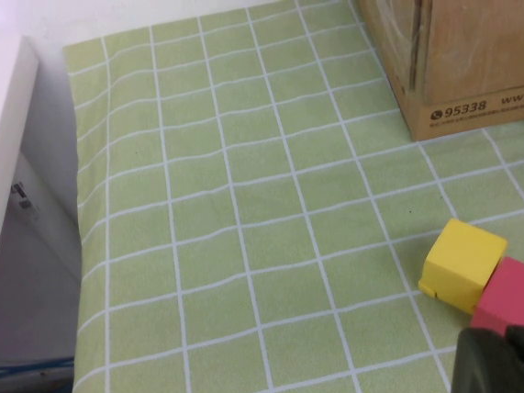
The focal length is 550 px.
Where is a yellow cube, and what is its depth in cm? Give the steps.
Position in the image: (462, 259)
Endpoints: (442, 301), (478, 228)
Size in pixels = √((478 - 442)² + (301 - 228)²) = 81 px
True size ≈ 4.9 cm
Depth = focal length × true size / size in pixels = 550 × 4.9 / 81 = 33.3 cm
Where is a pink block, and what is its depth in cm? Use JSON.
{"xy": [522, 294], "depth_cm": 30.2}
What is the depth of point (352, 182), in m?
0.413
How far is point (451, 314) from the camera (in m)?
0.339
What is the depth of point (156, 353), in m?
0.348
